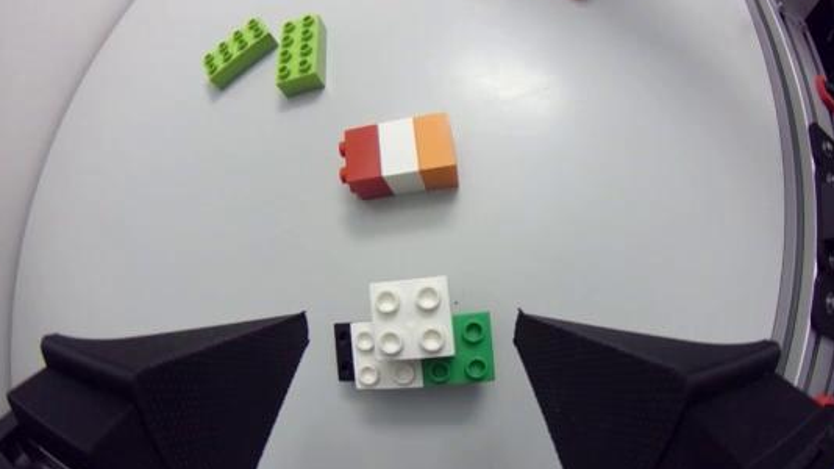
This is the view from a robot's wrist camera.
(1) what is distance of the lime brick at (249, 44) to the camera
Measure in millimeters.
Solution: 238
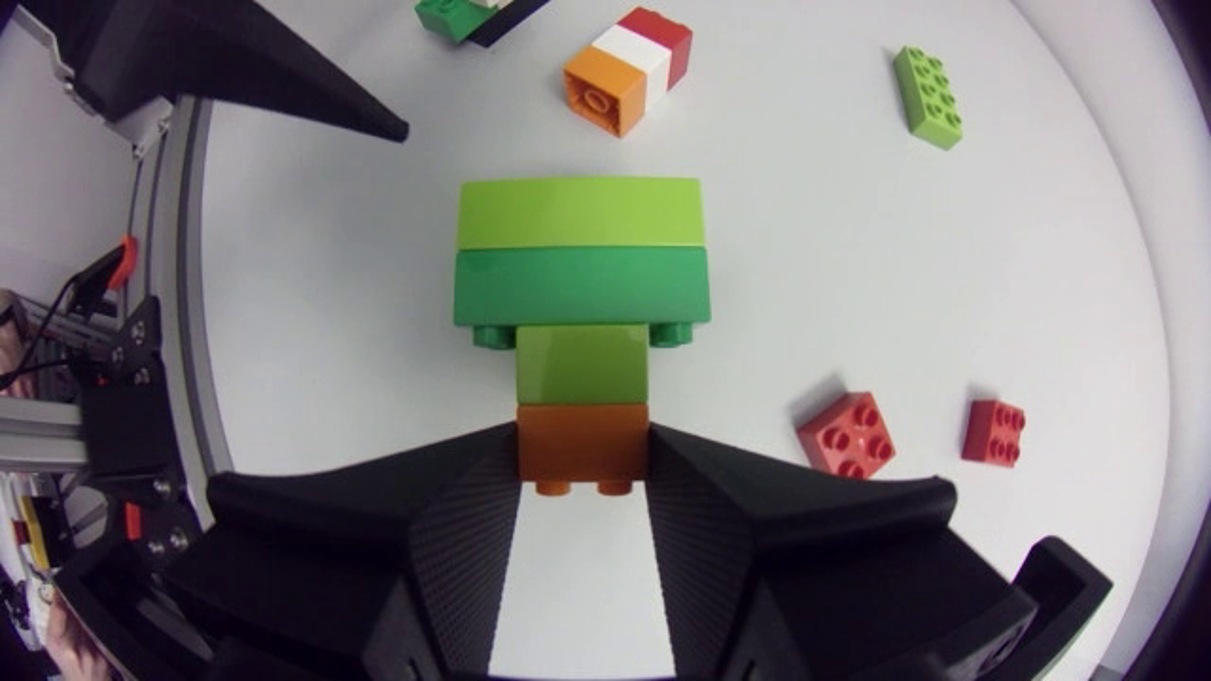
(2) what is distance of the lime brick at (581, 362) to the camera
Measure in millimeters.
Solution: 101
